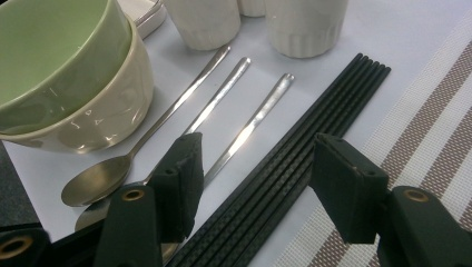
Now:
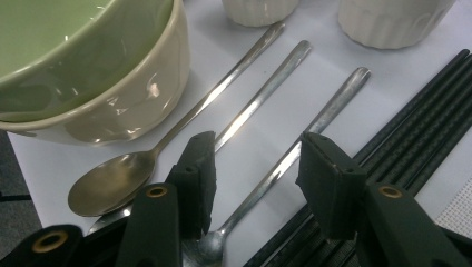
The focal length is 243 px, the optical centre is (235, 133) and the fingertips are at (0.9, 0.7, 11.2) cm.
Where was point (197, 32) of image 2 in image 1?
[161, 59]
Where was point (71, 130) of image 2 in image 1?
[61, 138]
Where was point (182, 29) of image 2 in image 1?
[140, 57]
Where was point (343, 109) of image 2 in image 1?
[274, 106]
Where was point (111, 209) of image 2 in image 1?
[96, 200]
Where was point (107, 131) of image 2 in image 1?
[88, 139]
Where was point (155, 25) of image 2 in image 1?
[118, 55]
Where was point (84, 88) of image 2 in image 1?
[68, 105]
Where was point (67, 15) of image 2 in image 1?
[56, 56]
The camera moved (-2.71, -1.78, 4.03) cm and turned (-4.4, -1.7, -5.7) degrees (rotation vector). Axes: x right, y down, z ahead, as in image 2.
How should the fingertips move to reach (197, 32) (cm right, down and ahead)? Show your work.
In image 1: (161, 59)
Lens distortion: small
Corrected for the turn = (161, 59) rotated by (4.4, 1.7, 5.7) degrees = (176, 32)
Shift in x = 176 - 197 = -21 px
Pixels from centre = 176 - 235 = -59 px
Depth = (focal length * move right - pixels from centre * move ahead) / shift = (243 * (-2.71) - (-59) * 4.03) / (-21) = (-658.53 - (-237.77)) / (-21) = -420.76 / (-21) = 20.0 cm
Right of the camera = (x - centre x) * depth / focal length = (197 - 235) * 20.0 / 243 = -3.1 cm
Down from the camera = (y - centre y) * depth / focal length = (32 - 133) * 20.0 / 243 = -8.3 cm
From the fingertips = (right, down, depth) - fingertips = (-3.1, -8.3, 20.0) - (0.9, 0.7, 11.2) = (-4.0, -9.0, 8.8) cm
Would closing now pinch that exact spot? no
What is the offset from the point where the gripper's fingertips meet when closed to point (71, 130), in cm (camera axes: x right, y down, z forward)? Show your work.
In image 1: (61, 138)
Lens distortion: small
Corrected for the turn = (61, 138) rotated by (4.4, 1.7, 5.7) degrees = (72, 103)
Shift in y = 103 - 130 = -27 px
Pixels from centre = 103 - 133 = -30 px
Depth = (focal length * move down - pixels from centre * move ahead) / shift = (243 * (-1.78) - (-30) * 4.03) / (-27) = (-432.54 - (-120.9)) / (-27) = -311.64 / (-27) = 11.5 cm
Right of the camera = (x - centre x) * depth / focal length = (71 - 235) * 11.5 / 243 = -7.8 cm
Down from the camera = (y - centre y) * depth / focal length = (130 - 133) * 11.5 / 243 = -0.1 cm
From the fingertips = (right, down, depth) - fingertips = (-7.8, -0.1, 11.5) - (0.9, 0.7, 11.2) = (-8.7, -0.8, 0.3) cm
Would closing now pinch that exact spot? no
